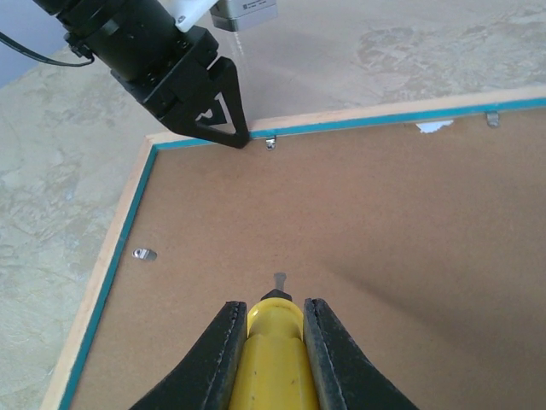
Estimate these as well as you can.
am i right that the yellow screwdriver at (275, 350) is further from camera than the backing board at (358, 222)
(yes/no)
no

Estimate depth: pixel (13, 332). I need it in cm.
Its depth is about 25.9 centimeters.

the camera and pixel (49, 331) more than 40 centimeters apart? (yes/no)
no

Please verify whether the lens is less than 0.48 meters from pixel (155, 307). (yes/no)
yes

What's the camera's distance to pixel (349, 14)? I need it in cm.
Somewhere near 41.0 centimeters.

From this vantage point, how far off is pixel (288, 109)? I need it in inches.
That's 13.2 inches.

